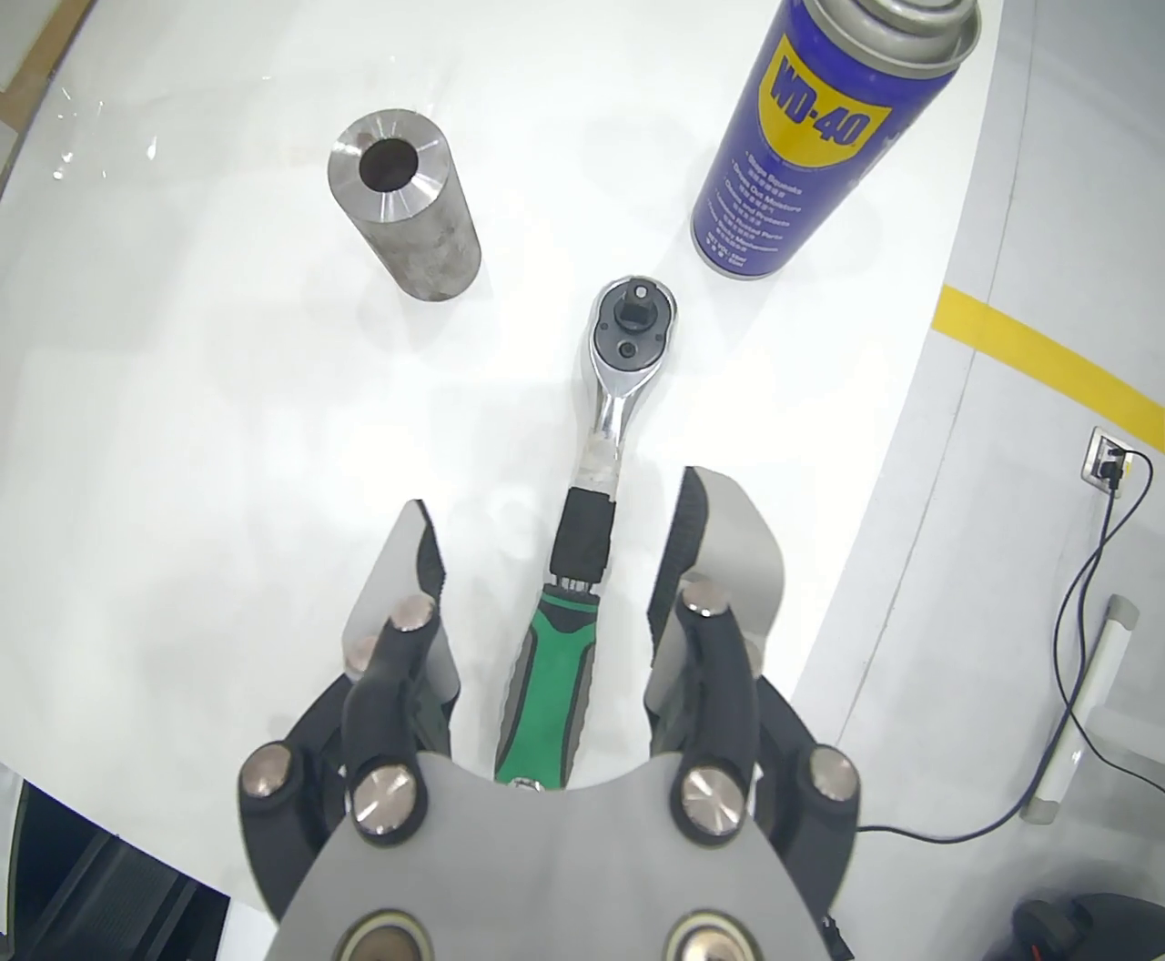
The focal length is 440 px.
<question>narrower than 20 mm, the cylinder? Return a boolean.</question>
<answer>False</answer>
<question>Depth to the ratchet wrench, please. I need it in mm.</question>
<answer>158 mm.</answer>
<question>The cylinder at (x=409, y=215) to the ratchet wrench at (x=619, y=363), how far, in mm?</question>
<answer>82 mm.</answer>
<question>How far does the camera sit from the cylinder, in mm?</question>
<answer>128 mm.</answer>
